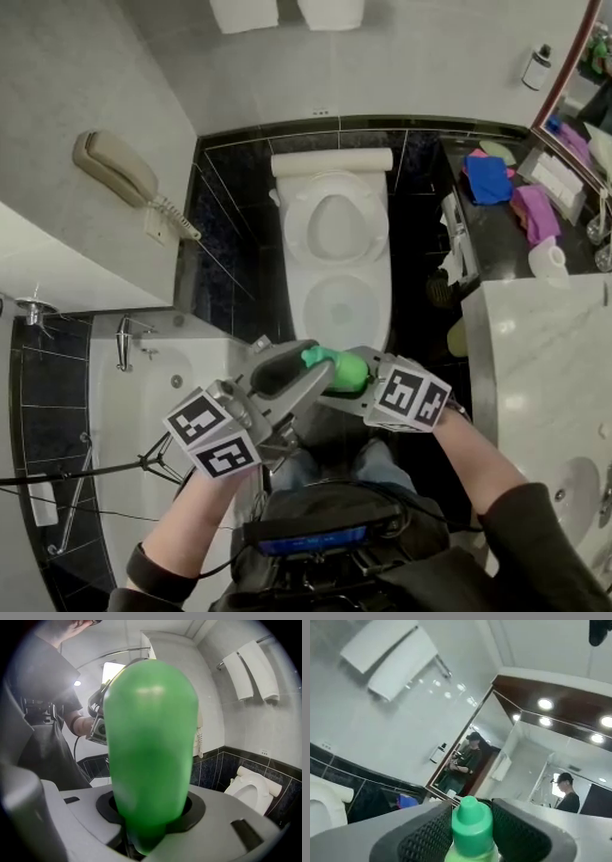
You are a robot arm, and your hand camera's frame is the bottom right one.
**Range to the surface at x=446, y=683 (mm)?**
914 millimeters.

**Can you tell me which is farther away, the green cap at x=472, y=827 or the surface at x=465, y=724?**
The surface at x=465, y=724.

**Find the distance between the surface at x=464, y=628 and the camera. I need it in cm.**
80.9 centimeters.

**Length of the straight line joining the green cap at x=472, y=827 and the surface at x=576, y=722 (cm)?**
126.0 centimeters.

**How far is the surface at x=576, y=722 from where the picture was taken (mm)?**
936 millimeters.

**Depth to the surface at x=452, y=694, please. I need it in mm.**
986 millimeters.

